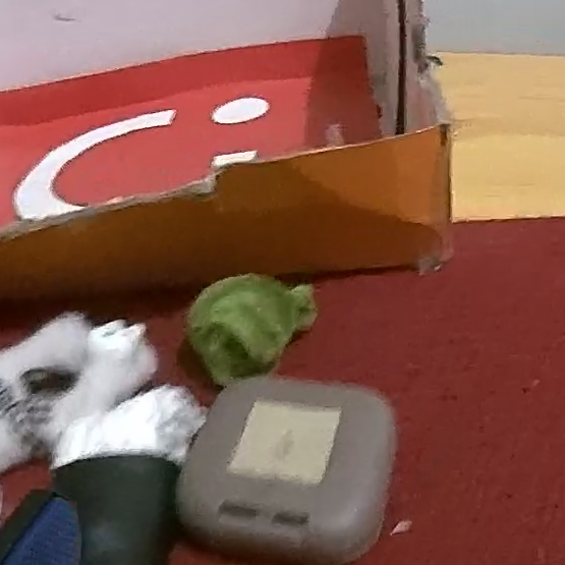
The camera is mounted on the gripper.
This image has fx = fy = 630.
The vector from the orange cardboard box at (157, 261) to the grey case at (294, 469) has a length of 9.7 centimeters.
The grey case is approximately 4.6 centimeters in width.
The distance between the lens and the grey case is 13.8 centimeters.
